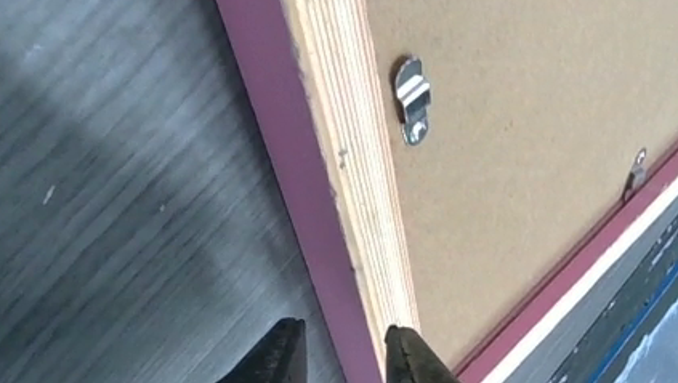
Query: small metal clip visible?
Result: Yes.
